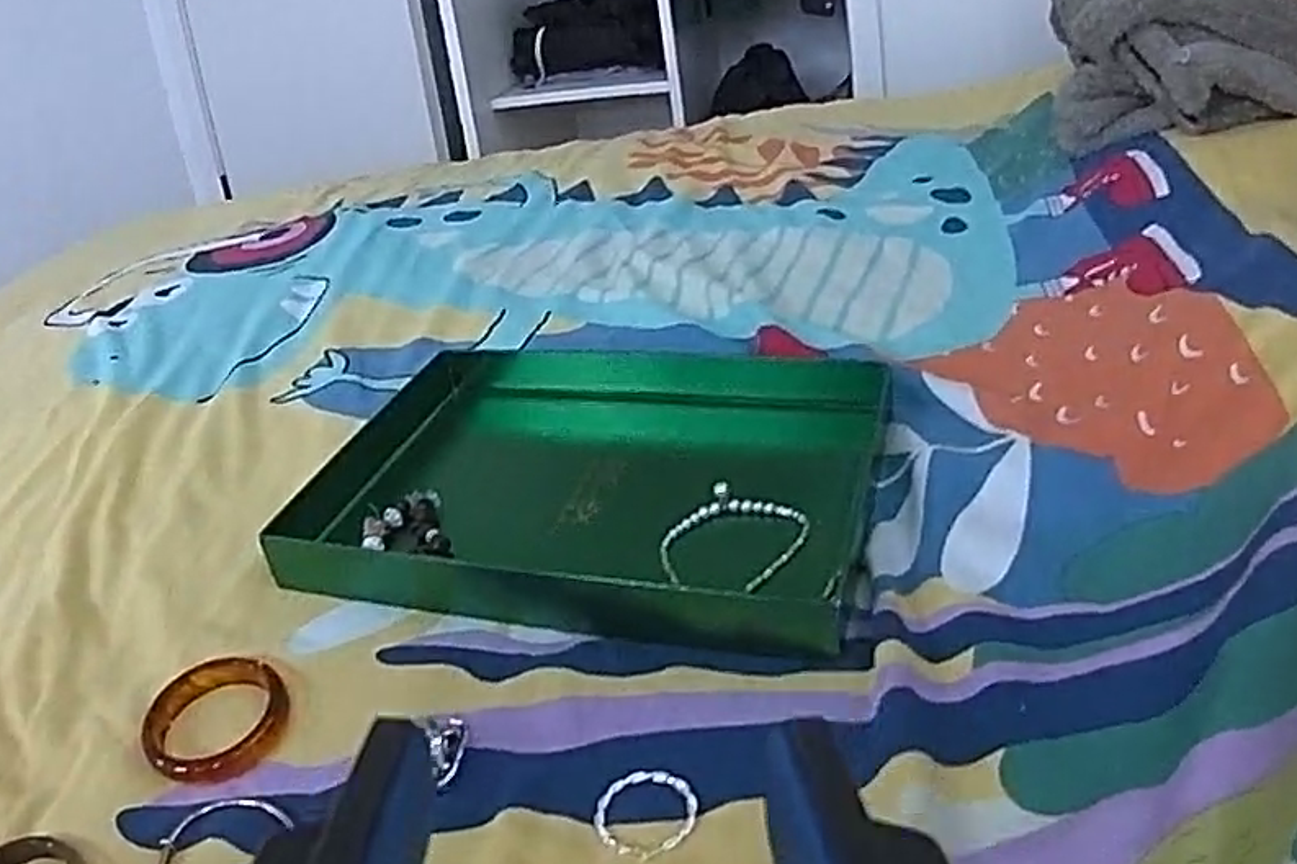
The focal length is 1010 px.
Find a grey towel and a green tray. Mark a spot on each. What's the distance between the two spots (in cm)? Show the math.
Grey towel: pixel (1171, 49), depth ≈ 70.9 cm
Green tray: pixel (563, 462), depth ≈ 58.3 cm
Offset in the image plane ≈ 62.7 cm
Depth offset = 70.9 − 58.3 = 12.6 cm
Distance = √(offset in the image plane² + depth offset²) = √(62.7² + 12.6²) = 64.0 cm
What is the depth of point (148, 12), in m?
2.369
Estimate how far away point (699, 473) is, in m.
0.554
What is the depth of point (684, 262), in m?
0.807
